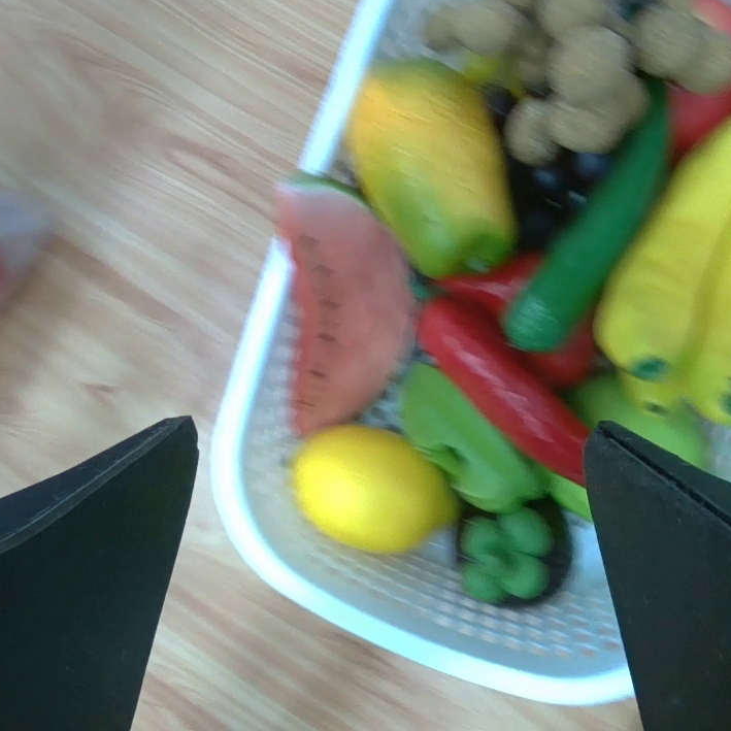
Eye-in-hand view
**Question:** Please tell me the depth of the basket at [433, 623] as seen from the camera.
**Answer:** 0.321m

**Question:** How much left-right adjustment before the fingers are lined up with the basket at [433, 623]?
**Answer:** Right 0.023m

